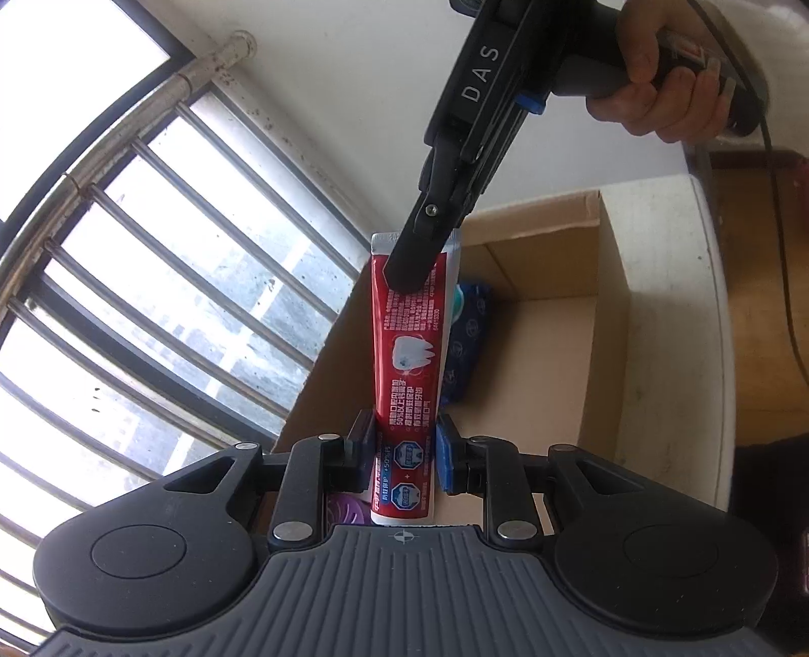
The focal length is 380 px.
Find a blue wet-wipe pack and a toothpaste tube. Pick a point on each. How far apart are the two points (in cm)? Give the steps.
Blue wet-wipe pack: pixel (468, 344), depth ≈ 30.9 cm
Toothpaste tube: pixel (407, 364), depth ≈ 13.0 cm
Difference across the image ≈ 5.7 cm
Depth difference = 30.9 - 13.0 = 17.9 cm
Straight-line distance = √(difference across the image² + depth difference²) = √(5.7² + 17.9²) = 18.8 cm
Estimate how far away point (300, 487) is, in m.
0.077
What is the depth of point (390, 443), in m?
0.133
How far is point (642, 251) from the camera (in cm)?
24.5
